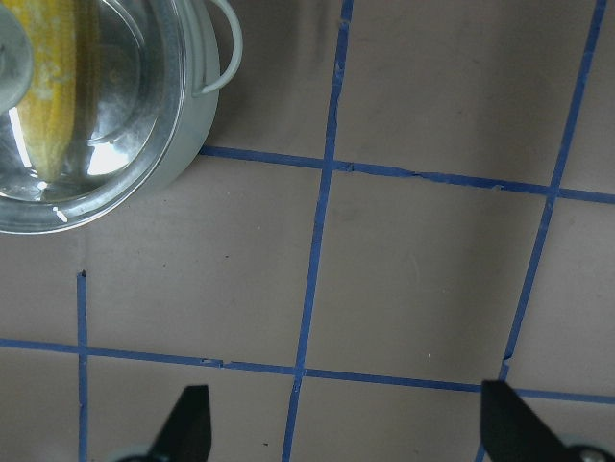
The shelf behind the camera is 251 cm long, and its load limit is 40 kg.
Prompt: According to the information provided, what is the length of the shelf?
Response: The shelf is 251 cm long.

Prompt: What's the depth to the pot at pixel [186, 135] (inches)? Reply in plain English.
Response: The depth is 13.8 in.

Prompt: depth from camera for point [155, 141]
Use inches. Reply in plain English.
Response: The depth is 12.6 in.

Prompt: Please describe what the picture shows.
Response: The picture shows a metal pot with a yellow object visible inside it at the upper left, on a pale surface marked with a grid of blue lines, with two dark gripper fingers at the bottom edge.

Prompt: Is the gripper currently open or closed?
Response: The gripper is open.

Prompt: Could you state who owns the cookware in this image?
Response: The owner cannot be determined from the photo.

